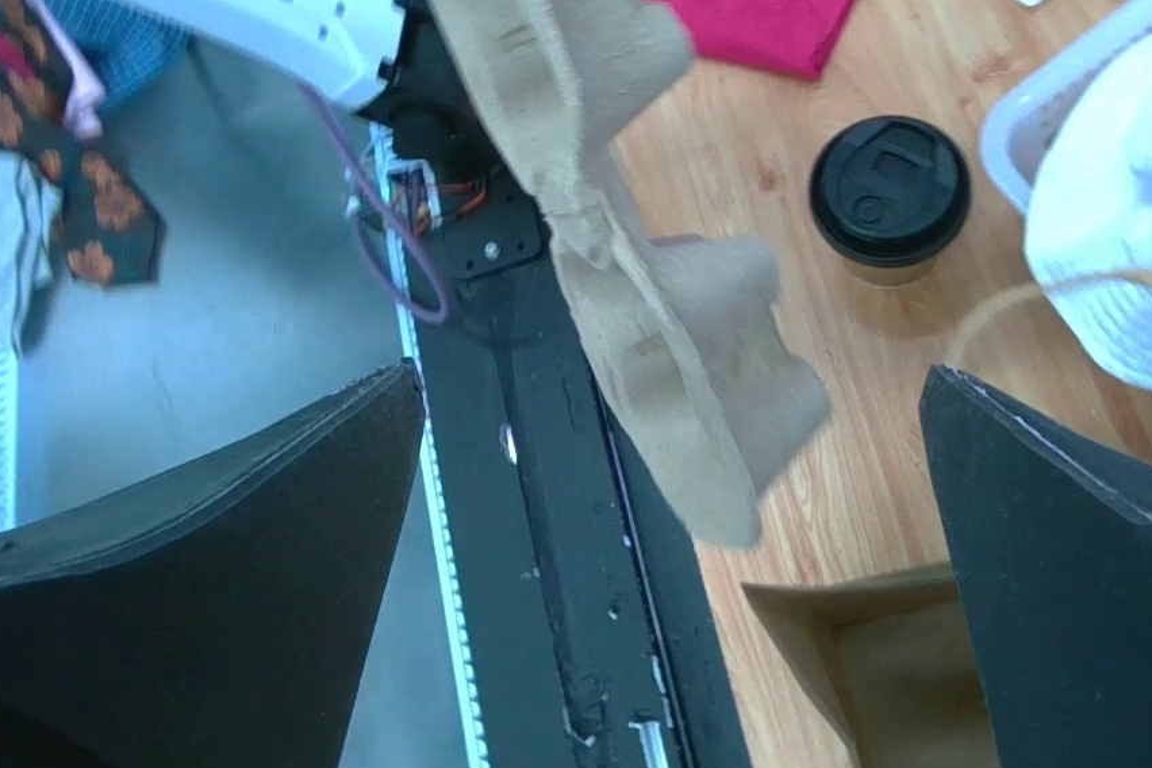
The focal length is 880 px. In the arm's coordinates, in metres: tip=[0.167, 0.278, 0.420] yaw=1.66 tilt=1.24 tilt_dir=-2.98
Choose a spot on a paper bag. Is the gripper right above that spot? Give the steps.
Paper bag: at (864, 676)
Spot straight below the gripper: (805, 545)
Error right in the picture ≈ 0.030 m
Error up in the picture ≈ -0.073 m
Picture right, in the arm's axes = (cos(yaw), sin(yaw)) = (cos(1.66), sin(1.66)) = (-0.089, 0.996)
Picture up, in the arm's axes = (-sin(yaw), cos(yaw)) = (-0.996, -0.089)
Move = error right * picture right + error up * picture up = 0.030 * (-0.089, 0.996) + (-0.073) * (-0.996, -0.089) = (0.070, 0.036) m
Target = tip + move = (0.167, 0.278) + (0.070, 0.036) = (0.237, 0.314) m
Distance to move = sqrt(0.070^2 + 0.036^2) = 0.079 m
Lined up (within 0.02 m)? 0.079 >= 0.02, so no
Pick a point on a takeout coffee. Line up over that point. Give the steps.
Takeout coffee: at (889, 194)
Spot straight below the gripper: (805, 545)
Error right in the picture ≈ 0.060 m
Error up in the picture ≈ 0.175 m
Picture right, in the arm's axes = (cos(yaw), sin(yaw)) = (cos(1.66), sin(1.66)) = (-0.089, 0.996)
Picture up, in the arm's axes = (-sin(yaw), cos(yaw)) = (-0.996, -0.089)
Move = error right * picture right + error up * picture up = 0.060 * (-0.089, 0.996) + 0.175 * (-0.996, -0.089) = (-0.180, 0.044) m
Target = tip + move = (0.167, 0.278) + (-0.180, 0.044) = (-0.013, 0.322) m
Distance to move = sqrt((-0.180)^2 + 0.044^2) = 0.185 m
Lined up already (within 0.02 m)? 0.185 >= 0.02, so no
